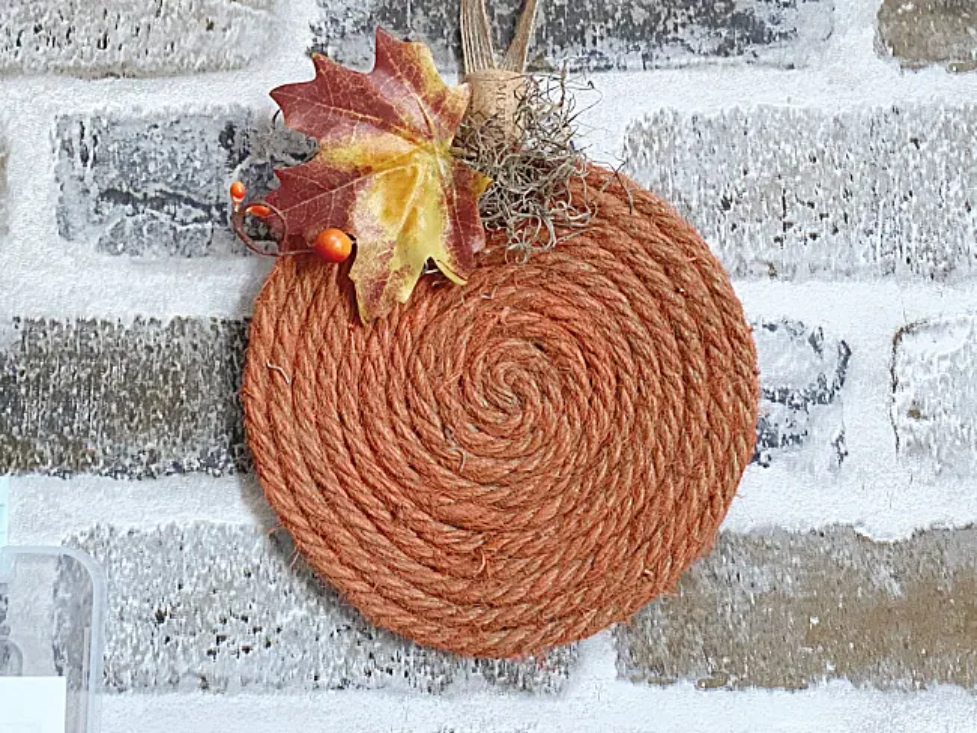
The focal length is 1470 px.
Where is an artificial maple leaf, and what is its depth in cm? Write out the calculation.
Pixel: (381, 173)
Opposite edges: (378, 29), (408, 296)
Span in pixels = √((408 - 378)² + (296 - 29)²) = 269 px
True span ≈ 10.3 cm
Depth = focal length × true span / span in pixels = 1470 × 10.3 / 269 = 56.3 cm
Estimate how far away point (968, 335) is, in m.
0.61
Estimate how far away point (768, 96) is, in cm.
61.0
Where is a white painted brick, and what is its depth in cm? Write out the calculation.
Pixel: (259, 622)
Opposite edges: (65, 582), (556, 690)
Span in pixels = √((556 - 65)² + (690 - 582)²) = 503 px
True span ≈ 20.6 cm
Depth = focal length × true span / span in pixels = 1470 × 20.6 / 503 = 60.2 cm
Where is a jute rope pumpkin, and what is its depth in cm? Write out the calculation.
Pixel: (508, 428)
Opposite edges: (265, 491), (752, 365)
Span in pixels = √((752 - 265)² + (491 - 365)²) = 503 px
True span ≈ 19.8 cm
Depth = focal length × true span / span in pixels = 1470 × 19.8 / 503 = 57.9 cm
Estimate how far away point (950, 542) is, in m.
0.61
